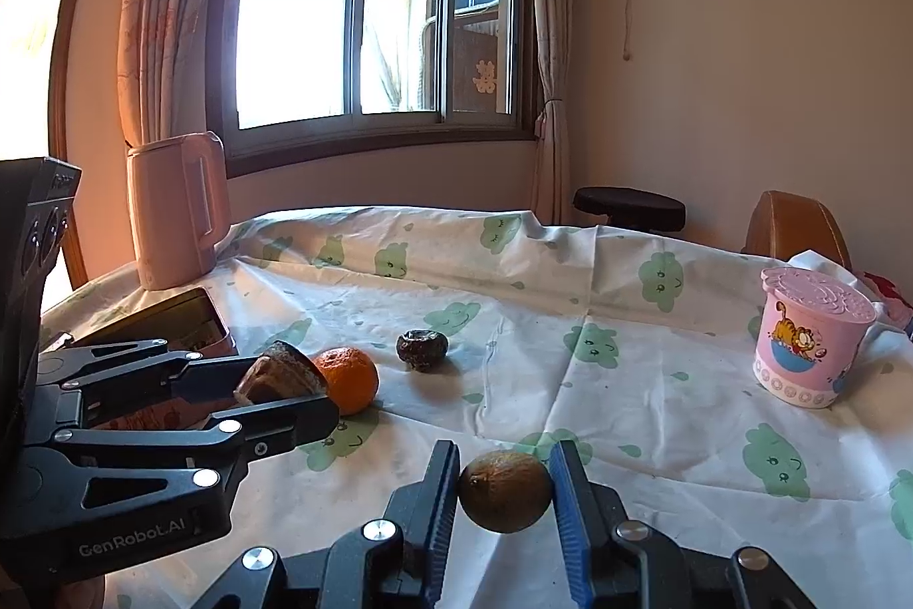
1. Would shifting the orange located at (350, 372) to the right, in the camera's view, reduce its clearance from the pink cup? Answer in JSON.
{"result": "yes"}
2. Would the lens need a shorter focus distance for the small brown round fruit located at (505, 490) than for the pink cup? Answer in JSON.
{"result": "yes"}
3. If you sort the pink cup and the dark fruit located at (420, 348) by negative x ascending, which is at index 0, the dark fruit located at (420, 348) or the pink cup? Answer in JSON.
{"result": "the pink cup"}
